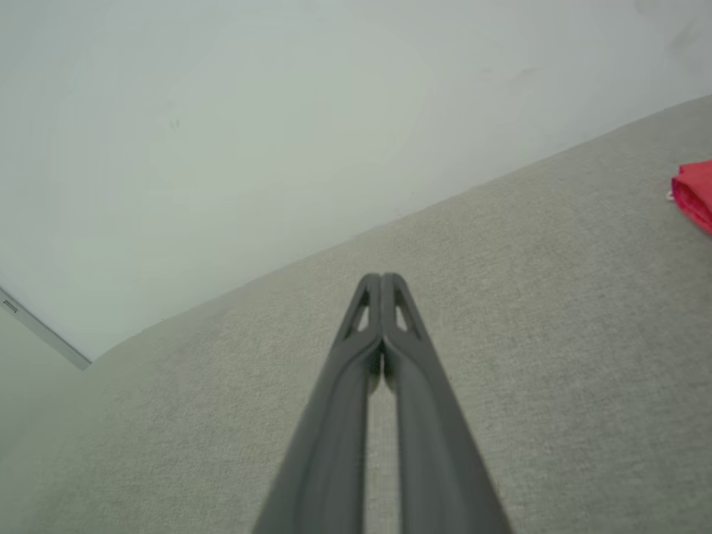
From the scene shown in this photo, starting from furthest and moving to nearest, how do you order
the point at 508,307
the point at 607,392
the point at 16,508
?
the point at 16,508 → the point at 508,307 → the point at 607,392

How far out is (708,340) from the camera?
16.9 centimetres

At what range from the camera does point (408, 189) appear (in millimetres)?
633

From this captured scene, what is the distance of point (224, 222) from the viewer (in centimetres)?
72.9

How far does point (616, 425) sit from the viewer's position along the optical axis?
0.164 meters

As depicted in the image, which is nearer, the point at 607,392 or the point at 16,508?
the point at 607,392

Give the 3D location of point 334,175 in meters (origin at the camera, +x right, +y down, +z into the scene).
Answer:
(-0.037, -0.162, 0.641)

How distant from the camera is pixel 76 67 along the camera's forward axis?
608 millimetres

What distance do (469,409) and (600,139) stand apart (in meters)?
0.376

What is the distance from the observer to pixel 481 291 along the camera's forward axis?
0.274 m

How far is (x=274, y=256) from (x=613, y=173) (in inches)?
23.65

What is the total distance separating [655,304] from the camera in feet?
0.647

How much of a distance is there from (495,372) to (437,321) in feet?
0.216

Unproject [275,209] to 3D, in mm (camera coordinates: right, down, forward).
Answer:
(-152, -109, 696)

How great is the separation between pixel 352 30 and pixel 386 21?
0.050m

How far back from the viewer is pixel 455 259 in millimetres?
325

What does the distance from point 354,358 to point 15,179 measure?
0.994m

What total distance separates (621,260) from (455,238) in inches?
5.86

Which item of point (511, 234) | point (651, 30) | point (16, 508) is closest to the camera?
point (511, 234)

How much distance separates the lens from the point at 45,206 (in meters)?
0.782

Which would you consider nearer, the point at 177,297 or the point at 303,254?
the point at 303,254

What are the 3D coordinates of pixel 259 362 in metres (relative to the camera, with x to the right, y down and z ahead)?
(-0.092, 0.091, 0.354)

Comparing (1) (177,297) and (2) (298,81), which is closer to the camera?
(2) (298,81)
